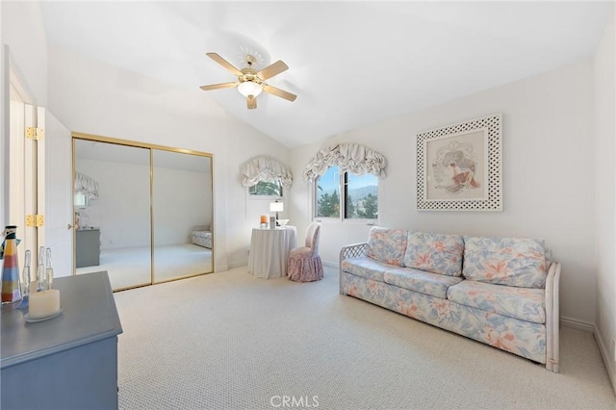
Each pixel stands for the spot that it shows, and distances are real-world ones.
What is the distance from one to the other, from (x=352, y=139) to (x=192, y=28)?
8.82 ft

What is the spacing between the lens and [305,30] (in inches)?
105

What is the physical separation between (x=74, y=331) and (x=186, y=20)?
3.18m

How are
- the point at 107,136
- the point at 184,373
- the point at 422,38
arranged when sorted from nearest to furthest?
the point at 184,373 → the point at 422,38 → the point at 107,136

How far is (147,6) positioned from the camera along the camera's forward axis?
274 cm

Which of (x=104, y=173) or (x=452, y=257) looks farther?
(x=104, y=173)

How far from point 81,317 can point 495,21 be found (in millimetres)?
3406

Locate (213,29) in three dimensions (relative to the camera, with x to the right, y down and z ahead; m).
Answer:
(-1.07, -1.97, 2.89)

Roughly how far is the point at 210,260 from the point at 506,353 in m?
4.14

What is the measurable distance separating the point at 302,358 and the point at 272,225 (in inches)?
109

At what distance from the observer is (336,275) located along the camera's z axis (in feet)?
14.1

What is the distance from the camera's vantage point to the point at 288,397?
5.28 ft

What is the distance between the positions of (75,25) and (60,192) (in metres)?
1.95

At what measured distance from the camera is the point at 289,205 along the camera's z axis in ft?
18.4

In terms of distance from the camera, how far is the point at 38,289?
1114 millimetres

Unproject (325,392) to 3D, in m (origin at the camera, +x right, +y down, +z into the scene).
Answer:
(0.11, 1.21, 1.66)

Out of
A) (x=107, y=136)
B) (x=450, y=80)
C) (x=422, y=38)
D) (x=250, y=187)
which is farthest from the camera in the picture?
(x=250, y=187)

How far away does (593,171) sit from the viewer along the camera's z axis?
236 cm

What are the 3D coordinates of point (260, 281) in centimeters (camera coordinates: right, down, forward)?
(-74, 119, 400)

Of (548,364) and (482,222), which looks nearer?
(548,364)

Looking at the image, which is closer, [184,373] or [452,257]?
[184,373]

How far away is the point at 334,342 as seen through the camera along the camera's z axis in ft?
7.38

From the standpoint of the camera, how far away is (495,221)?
9.62ft
